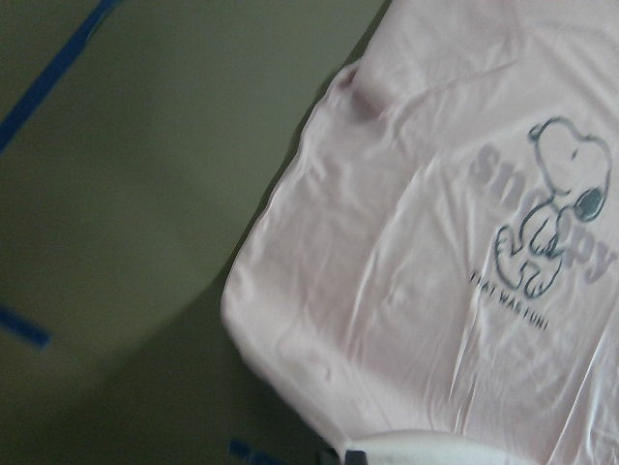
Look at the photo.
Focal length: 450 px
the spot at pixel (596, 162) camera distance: 18 inches.
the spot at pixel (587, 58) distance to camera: 18 inches.
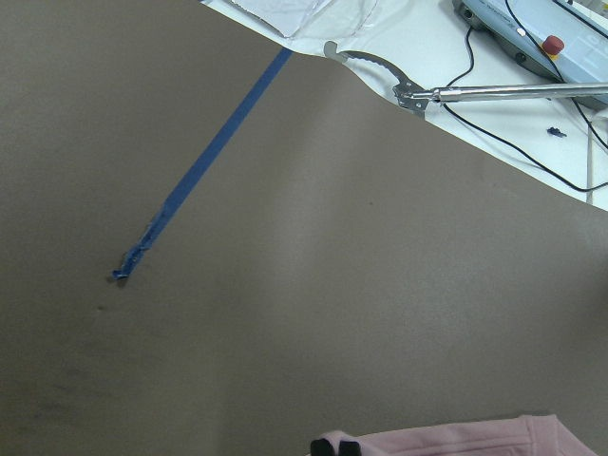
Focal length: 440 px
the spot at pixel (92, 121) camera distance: 12 inches.
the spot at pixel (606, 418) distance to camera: 12 inches.
